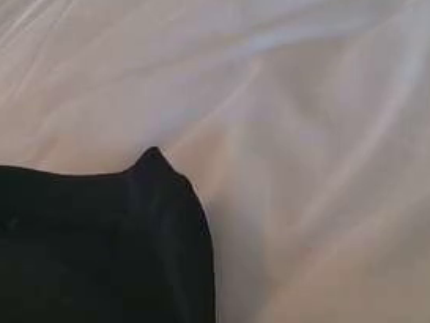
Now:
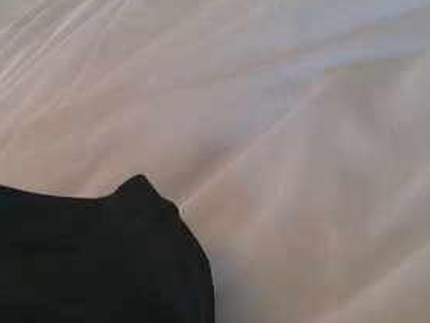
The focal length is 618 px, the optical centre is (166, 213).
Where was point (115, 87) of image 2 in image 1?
[66, 79]
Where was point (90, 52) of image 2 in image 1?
[44, 45]
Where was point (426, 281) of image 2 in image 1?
[350, 258]
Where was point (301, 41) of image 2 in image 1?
[245, 25]
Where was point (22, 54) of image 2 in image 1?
out of view
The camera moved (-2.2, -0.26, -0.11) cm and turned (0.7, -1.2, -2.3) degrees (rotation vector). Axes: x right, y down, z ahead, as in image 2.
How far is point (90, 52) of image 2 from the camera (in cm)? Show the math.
Match in image 1: (44, 45)
Lens distortion: small
With the camera's turn undone = (44, 45) rotated by (-0.7, 1.2, 2.3) degrees = (64, 49)
Parallax in x = 64 - 90 = -26 px
Pixels from centre = 64 - 166 = -102 px
Depth = (focal length · move right - pixels from centre · move ahead) / parallax = (618 · (-2.2) - (-102) · (-0.11)) / (-26) = (-1359.6 - 11.22) / (-26) = -1370.82 / (-26) = 52.7 cm
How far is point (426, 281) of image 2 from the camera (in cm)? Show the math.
Match in image 1: (350, 258)
Lens distortion: small
With the camera's turn undone = (350, 258) rotated by (-0.7, 1.2, 2.3) degrees = (362, 274)
Parallax in x = 362 - 426 = -64 px
Pixels from centre = 362 - 166 = 196 px
Depth = (focal length · move right - pixels from centre · move ahead) / parallax = (618 · (-2.2) - 196 · (-0.11)) / (-64) = (-1359.6 - (-21.56)) / (-64) = -1338.04 / (-64) = 20.9 cm
